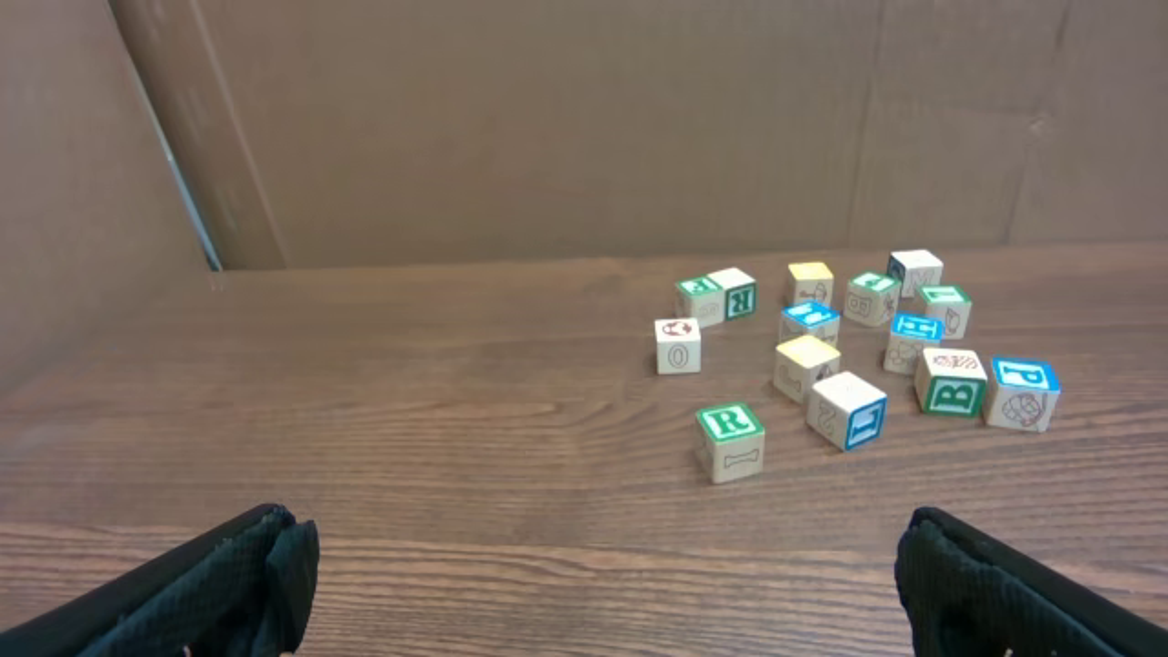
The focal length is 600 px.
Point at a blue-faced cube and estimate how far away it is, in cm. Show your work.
Pixel: (1024, 393)
Opposite edges: (1015, 428), (1029, 360)
Size in pixels = sqrt((1029 - 1015)^2 + (428 - 360)^2) = 69 px
True size: about 4.1 cm
Distance = focal length * true size / size in pixels = 600 * 4.1 / 69 = 35.7 cm
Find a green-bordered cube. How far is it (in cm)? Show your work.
Pixel: (732, 435)
Opposite edges: (729, 404), (732, 478)
Size in pixels = sqrt((732 - 729)^2 + (478 - 404)^2) = 74 px
True size: about 4.1 cm
Distance = focal length * true size / size in pixels = 600 * 4.1 / 74 = 33.2 cm
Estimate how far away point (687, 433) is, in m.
0.371
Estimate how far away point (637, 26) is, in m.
0.520
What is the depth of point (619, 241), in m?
0.628
